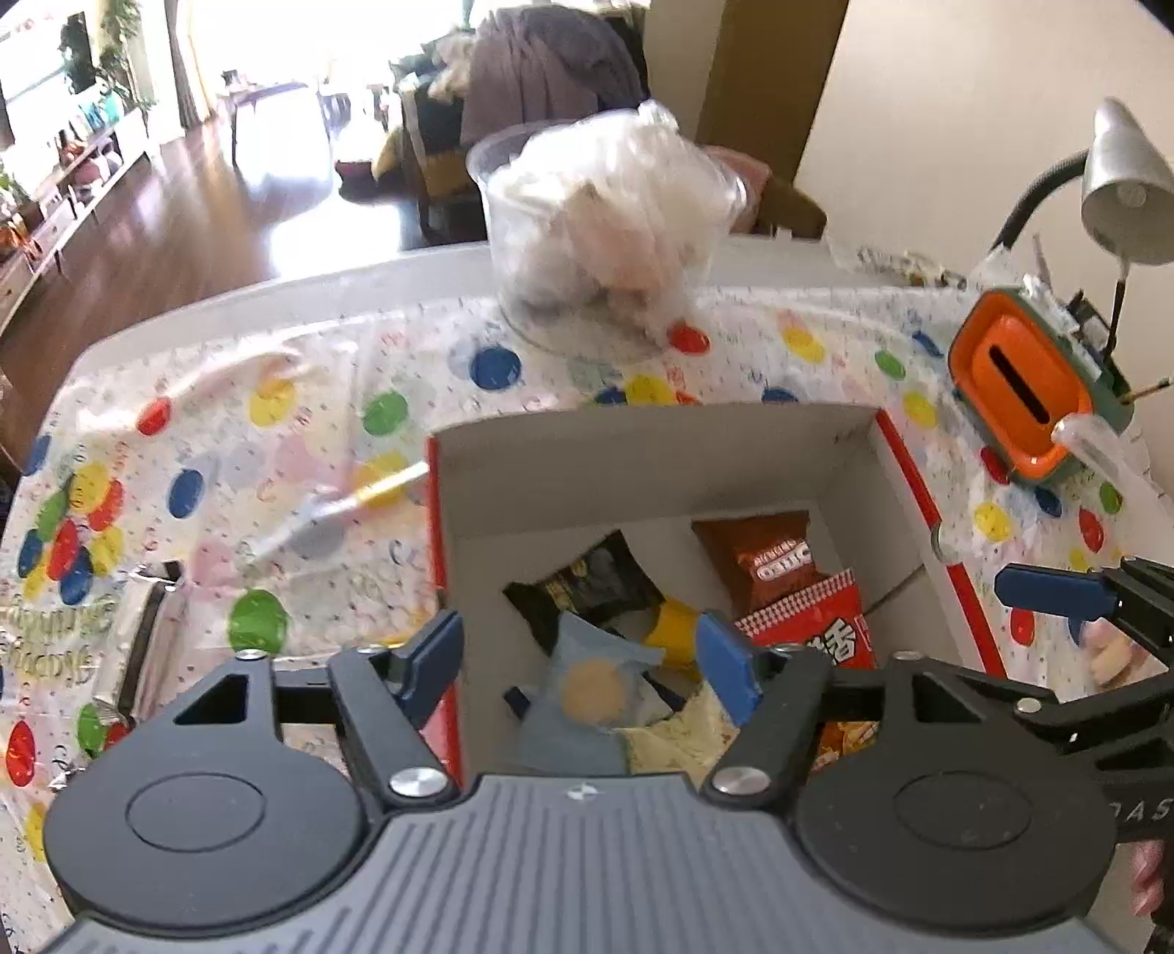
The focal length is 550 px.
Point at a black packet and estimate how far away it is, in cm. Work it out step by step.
Location: (605, 584)
Opposite edges: (527, 622), (639, 566)
Apparent span = sqrt((639 - 527)^2 + (622 - 566)^2) = 125 px
Physical span ≈ 7.4 cm
Depth = focal length * physical span / apparent span = 550 * 7.4 / 125 = 32.6 cm
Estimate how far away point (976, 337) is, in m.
0.447
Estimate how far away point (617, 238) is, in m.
0.355
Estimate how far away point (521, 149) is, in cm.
40.2
